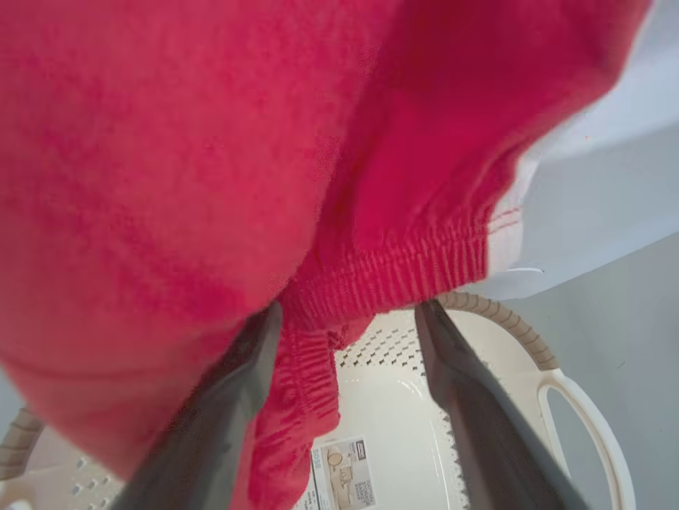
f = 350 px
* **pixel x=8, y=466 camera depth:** 15 centimetres
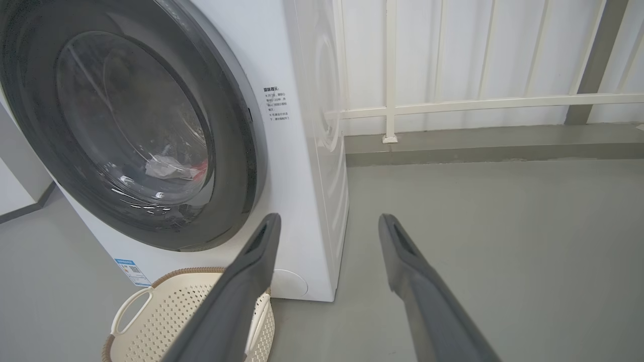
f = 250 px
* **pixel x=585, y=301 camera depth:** 51 centimetres
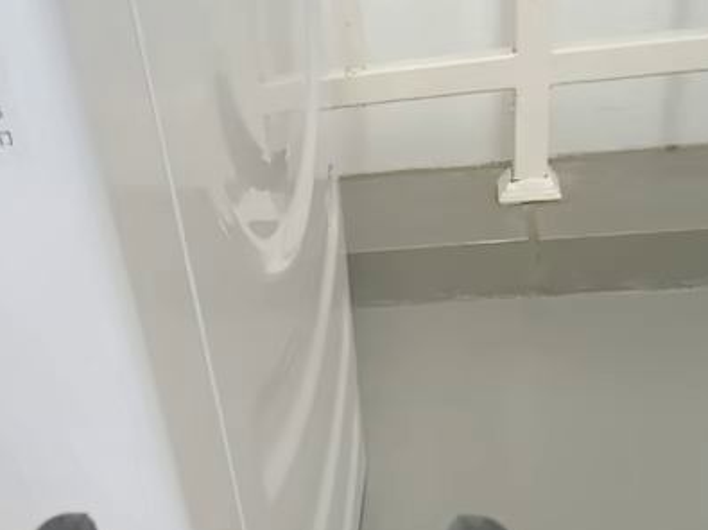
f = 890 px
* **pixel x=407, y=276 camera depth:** 115 centimetres
